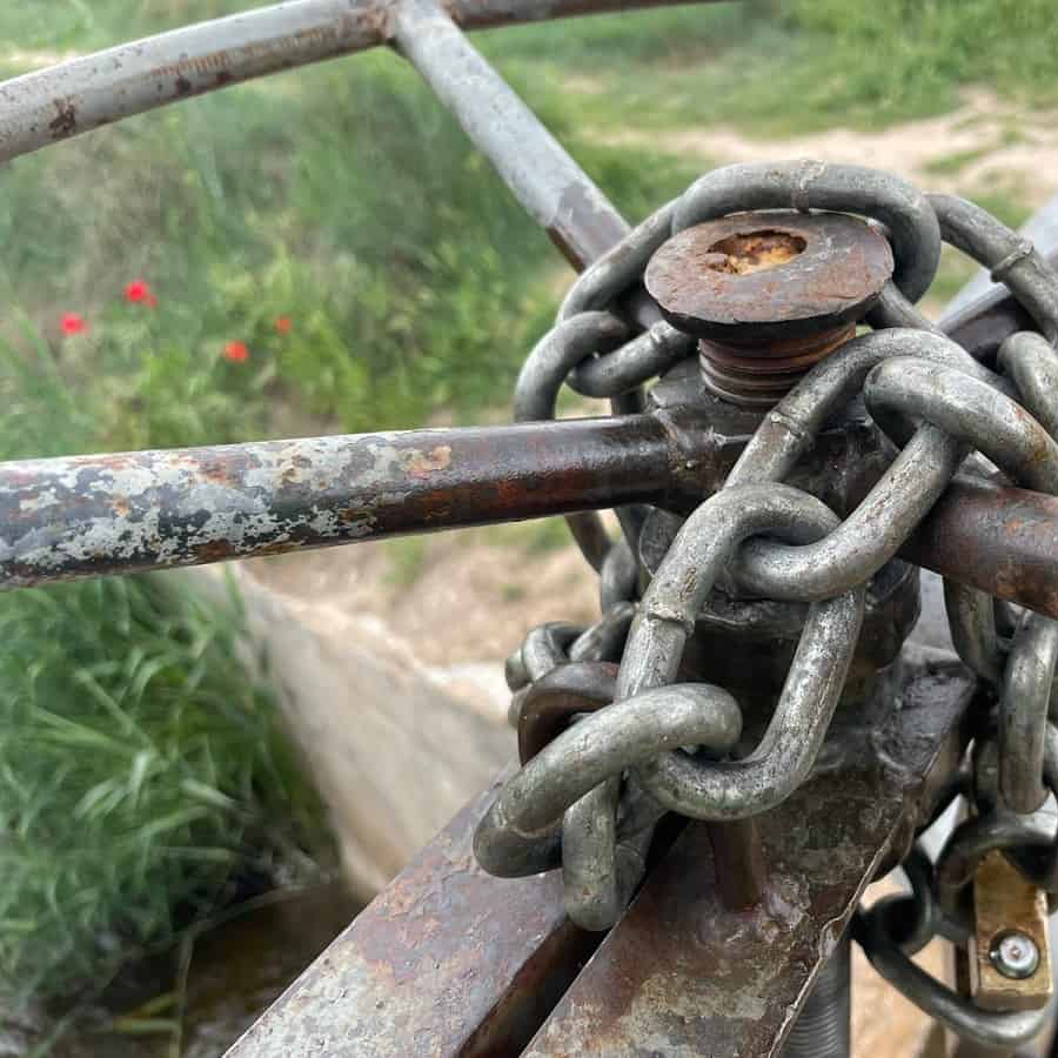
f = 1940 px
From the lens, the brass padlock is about 35.9 centimeters away.
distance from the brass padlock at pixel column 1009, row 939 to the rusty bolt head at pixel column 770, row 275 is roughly 13.4 centimeters
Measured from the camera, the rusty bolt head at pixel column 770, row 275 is 31.3 centimeters away.
